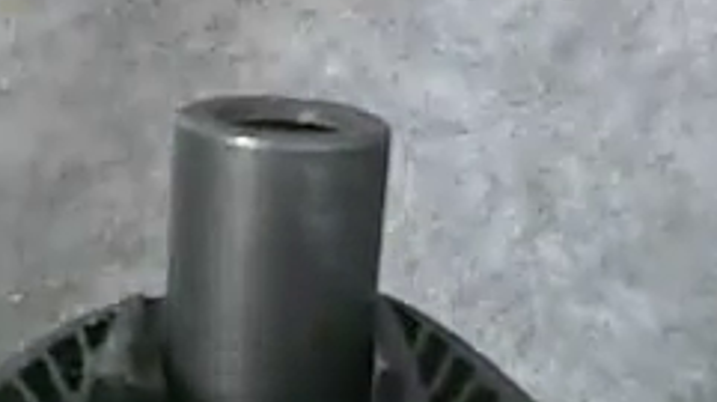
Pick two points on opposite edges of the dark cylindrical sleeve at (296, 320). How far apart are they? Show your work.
Actual size ≈ 1.9 cm
Endpoints: (163, 310), (373, 326)
Apparent size = √((373 − 163)² + (326 − 310)²) = 211 px
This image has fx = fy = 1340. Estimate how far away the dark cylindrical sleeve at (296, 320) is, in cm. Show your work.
Depth = focal length × actual size ÷ apparent size = 1340 × 1.9 ÷ 211 = 12.1 cm
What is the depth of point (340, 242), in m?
0.117
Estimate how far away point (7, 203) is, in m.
0.304
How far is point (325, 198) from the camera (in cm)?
11.5
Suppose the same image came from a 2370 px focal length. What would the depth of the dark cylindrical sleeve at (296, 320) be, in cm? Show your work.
Depth = focal length × actual size ÷ apparent size = 2370 × 1.9 ÷ 211 = 21.3 cm
